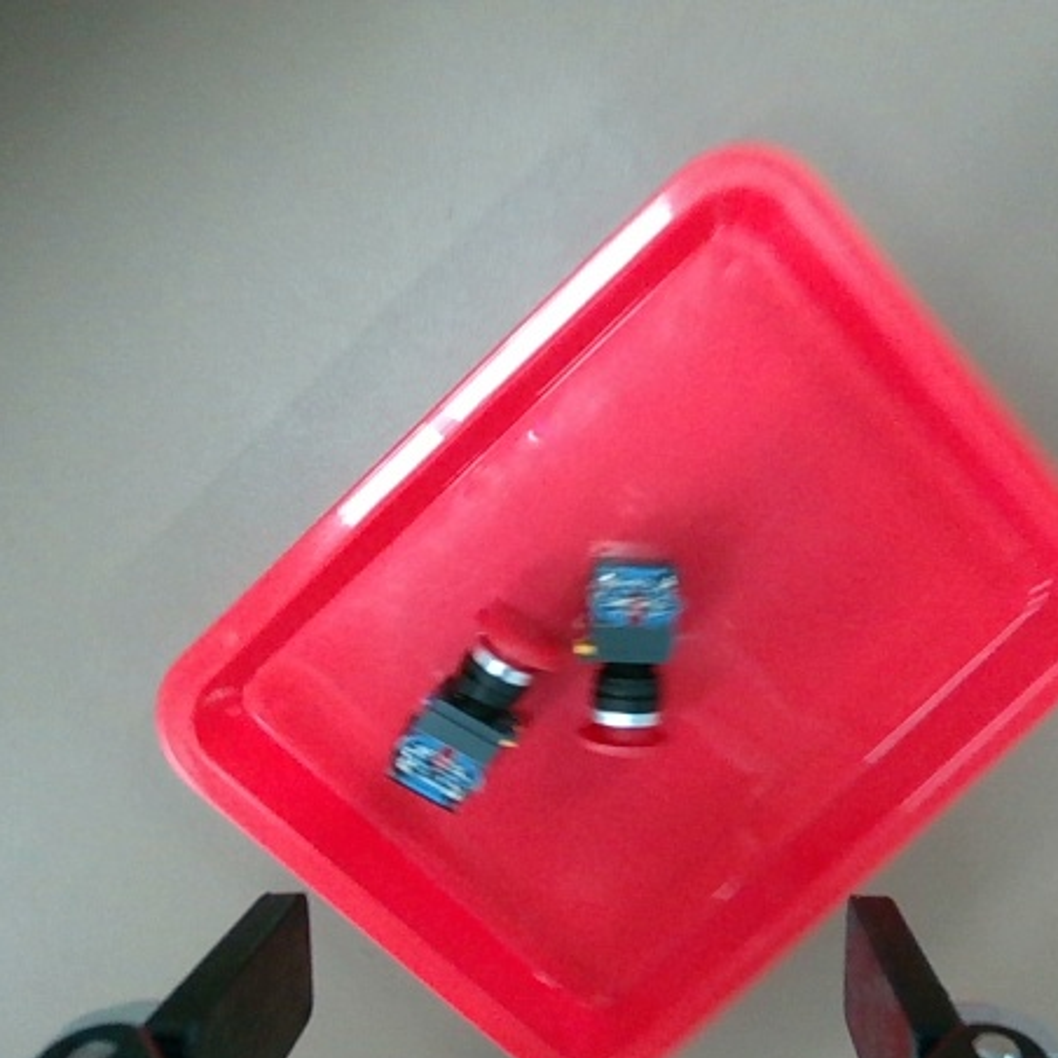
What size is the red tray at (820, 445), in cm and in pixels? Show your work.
Real span: about 33.0 cm
Edges: (360, 925), (956, 353)
Span in pixels = sqrt((956 - 360)^2 + (925 - 353)^2) = 826 px
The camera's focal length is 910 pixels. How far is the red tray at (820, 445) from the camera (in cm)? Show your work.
Distance from the camera = focal length * real span / span in pixels = 910 * 33.0 / 826 = 36.4 cm
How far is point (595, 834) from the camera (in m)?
0.40
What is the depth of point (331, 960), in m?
0.40
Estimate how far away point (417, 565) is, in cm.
36.9
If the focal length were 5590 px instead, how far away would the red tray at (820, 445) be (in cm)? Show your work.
Distance from the camera = focal length * real span / span in pixels = 5590 * 33.0 / 826 = 223.3 cm
